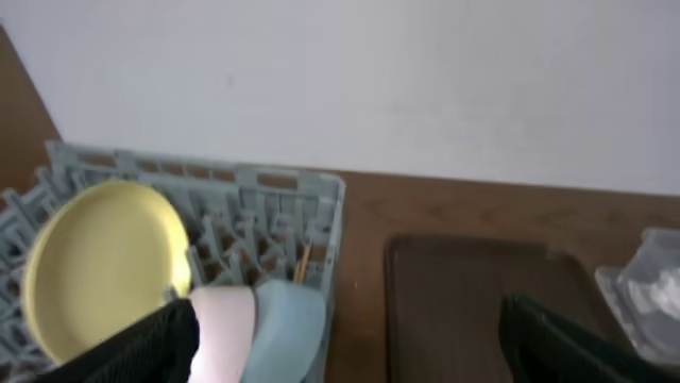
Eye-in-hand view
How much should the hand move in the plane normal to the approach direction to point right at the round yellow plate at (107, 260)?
243 millimetres left, 147 millimetres down
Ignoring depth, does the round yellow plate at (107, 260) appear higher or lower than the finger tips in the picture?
higher
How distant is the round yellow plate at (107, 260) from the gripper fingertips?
356 millimetres
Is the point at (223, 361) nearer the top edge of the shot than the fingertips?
no
